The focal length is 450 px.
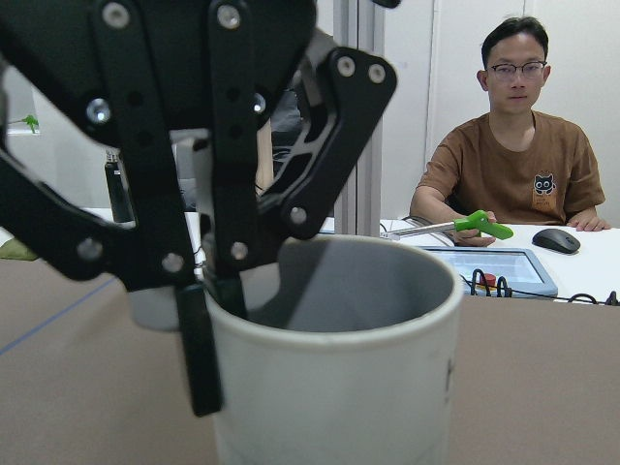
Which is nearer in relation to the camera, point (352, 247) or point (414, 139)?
point (352, 247)

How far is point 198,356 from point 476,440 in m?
0.34

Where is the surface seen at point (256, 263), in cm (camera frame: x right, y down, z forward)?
(-1.7, 1.0, 13.8)

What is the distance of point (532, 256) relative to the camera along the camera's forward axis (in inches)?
37.27

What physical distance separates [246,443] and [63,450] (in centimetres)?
34.4

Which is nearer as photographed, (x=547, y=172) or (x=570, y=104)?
(x=547, y=172)

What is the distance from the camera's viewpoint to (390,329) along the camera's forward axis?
0.12m

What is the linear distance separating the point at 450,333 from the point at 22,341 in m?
0.59

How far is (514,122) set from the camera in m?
1.36

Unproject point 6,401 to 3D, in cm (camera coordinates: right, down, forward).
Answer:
(-30.7, 17.2, 44.9)

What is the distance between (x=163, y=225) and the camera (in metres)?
0.12

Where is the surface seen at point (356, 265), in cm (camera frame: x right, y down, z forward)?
(2.1, 1.6, 20.2)

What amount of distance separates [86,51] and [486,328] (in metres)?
0.55

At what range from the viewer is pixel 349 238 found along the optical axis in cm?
20.1

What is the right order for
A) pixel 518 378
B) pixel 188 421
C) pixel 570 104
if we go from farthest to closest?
pixel 570 104 > pixel 518 378 > pixel 188 421

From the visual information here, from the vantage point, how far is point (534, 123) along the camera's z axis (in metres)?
1.40

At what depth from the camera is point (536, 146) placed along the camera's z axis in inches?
54.26

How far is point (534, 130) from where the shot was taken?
1388mm

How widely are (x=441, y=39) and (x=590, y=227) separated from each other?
142.8cm

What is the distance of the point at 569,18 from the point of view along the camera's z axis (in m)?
2.11

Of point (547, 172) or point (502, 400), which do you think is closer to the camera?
point (502, 400)

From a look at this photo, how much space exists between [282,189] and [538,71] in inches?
53.42

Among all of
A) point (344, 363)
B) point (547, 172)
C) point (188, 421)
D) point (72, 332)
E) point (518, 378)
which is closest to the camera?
point (344, 363)
